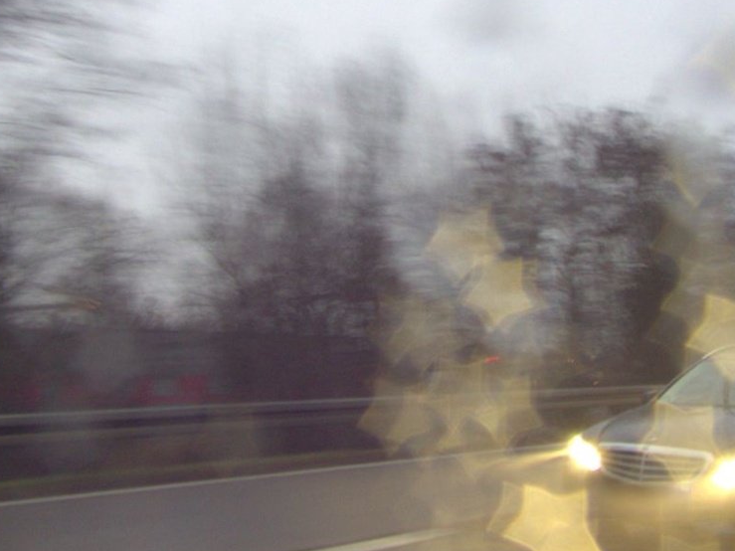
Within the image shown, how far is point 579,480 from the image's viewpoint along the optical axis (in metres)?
7.67

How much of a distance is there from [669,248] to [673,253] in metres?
2.13

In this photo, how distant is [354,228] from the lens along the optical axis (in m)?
18.6

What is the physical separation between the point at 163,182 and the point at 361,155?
4.24m

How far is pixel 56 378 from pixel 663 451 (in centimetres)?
844

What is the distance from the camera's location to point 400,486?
9.96m

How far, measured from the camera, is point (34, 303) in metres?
13.6

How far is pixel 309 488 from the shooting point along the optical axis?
9.94m

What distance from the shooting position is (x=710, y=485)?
7.19m

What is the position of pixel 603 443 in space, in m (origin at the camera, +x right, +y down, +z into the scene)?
(1.88, 1.31, 8.09)

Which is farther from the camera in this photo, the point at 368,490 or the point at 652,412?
the point at 368,490

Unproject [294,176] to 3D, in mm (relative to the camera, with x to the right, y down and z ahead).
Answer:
(-1463, -1865, 19474)

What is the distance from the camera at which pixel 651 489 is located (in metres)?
7.43

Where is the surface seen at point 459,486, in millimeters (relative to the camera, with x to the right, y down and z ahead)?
(933, 2091, 10155)

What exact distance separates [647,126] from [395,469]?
711 inches

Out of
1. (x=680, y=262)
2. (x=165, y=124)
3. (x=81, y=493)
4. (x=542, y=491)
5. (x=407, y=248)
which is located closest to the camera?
(x=81, y=493)

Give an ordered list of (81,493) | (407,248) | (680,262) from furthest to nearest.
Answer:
(680,262), (407,248), (81,493)

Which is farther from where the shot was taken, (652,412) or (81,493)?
(81,493)

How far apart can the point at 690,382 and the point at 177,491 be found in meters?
4.89

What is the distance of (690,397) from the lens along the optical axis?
7453mm

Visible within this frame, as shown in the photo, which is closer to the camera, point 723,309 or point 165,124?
point 165,124

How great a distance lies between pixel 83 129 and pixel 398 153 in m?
6.91

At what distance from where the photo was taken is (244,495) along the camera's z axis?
9290 millimetres
